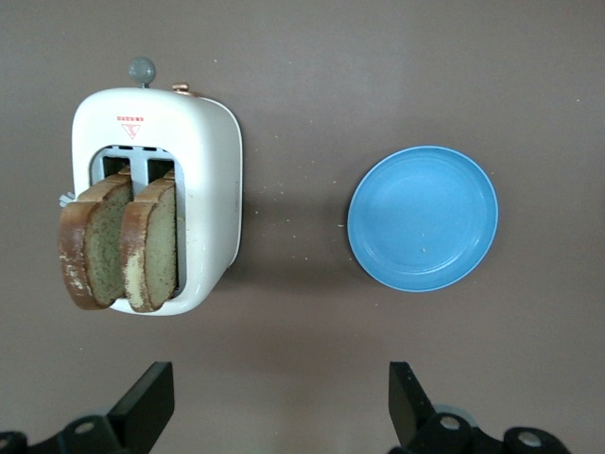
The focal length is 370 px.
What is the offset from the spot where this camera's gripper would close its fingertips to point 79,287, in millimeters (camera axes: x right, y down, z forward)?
(-166, -18, 119)

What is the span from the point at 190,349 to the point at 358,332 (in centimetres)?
26.1

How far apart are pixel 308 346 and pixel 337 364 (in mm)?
55

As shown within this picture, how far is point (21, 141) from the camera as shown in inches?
19.19

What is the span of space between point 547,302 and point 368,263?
0.278 meters

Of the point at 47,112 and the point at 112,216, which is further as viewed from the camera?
the point at 47,112

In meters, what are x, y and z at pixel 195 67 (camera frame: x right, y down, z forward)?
(-0.140, -0.206, 0.460)

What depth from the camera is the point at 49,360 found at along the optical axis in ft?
1.889

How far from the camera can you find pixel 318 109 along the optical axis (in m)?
0.471

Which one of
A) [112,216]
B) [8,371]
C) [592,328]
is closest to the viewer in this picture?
[112,216]

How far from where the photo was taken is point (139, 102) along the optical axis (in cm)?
31.9

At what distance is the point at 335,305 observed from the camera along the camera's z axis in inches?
21.37

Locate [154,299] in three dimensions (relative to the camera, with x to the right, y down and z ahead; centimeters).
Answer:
(-13.1, 5.9, 31.6)

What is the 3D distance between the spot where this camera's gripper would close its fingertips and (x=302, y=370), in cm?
43.8

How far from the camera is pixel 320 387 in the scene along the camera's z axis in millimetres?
580

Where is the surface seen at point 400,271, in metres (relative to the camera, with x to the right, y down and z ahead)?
(0.133, 0.058, 0.518)

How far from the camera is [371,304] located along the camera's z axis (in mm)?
541

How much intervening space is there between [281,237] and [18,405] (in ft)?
1.717

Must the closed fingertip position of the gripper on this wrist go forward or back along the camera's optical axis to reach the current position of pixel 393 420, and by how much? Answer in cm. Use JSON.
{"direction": "back", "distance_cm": 2.2}

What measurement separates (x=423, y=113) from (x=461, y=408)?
18.18 inches

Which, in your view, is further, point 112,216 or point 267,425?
point 267,425

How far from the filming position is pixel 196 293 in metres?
0.367

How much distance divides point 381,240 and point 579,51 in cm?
33.6

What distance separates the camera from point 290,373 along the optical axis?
57.5 cm

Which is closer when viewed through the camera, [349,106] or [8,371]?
[349,106]

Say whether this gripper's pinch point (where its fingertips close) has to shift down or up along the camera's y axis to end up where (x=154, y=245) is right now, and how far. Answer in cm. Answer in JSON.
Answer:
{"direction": "up", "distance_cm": 5.0}

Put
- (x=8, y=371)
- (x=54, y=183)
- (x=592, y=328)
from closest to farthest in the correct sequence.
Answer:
(x=54, y=183) < (x=592, y=328) < (x=8, y=371)
